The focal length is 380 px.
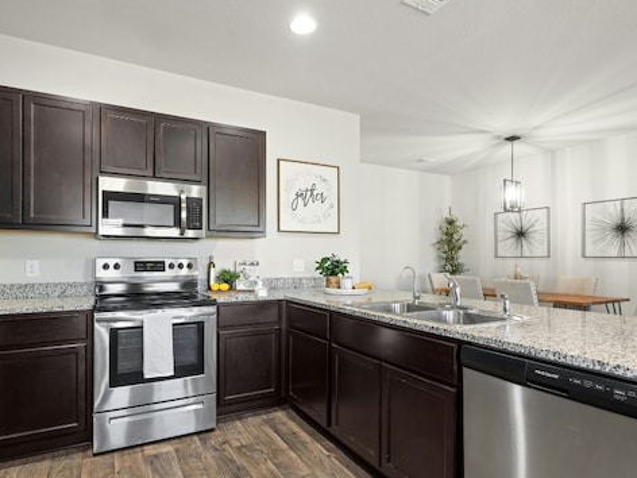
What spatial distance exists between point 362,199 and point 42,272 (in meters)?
4.59

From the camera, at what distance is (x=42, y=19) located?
2.39 metres

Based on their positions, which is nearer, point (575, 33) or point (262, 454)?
point (262, 454)

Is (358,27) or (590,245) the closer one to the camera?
(358,27)

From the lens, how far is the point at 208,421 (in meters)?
2.56

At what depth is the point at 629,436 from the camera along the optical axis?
1.11m

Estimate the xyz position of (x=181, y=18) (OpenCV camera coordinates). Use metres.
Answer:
(-0.87, -1.37, 2.43)

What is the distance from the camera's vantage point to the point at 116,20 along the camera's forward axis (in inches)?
95.4

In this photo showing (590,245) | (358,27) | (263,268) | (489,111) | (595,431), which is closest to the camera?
(595,431)

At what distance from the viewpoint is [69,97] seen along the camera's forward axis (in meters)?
2.52

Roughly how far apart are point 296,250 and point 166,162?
1425 millimetres

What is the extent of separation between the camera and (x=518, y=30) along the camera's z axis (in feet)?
8.88

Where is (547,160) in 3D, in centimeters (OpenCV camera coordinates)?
(323, -110, 580)

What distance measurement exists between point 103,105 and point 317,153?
1.94m

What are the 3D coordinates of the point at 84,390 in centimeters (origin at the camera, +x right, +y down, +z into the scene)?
(-145, 94, 222)

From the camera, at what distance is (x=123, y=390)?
2.29m

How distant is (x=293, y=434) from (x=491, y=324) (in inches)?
62.0

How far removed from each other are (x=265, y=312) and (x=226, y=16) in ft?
6.57

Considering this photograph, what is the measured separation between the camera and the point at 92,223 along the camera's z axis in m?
2.53

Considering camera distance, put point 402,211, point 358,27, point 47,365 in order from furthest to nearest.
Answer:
1. point 402,211
2. point 358,27
3. point 47,365

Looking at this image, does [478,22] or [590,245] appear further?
[590,245]

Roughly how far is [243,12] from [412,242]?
5.01 meters

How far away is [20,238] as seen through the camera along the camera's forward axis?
255cm
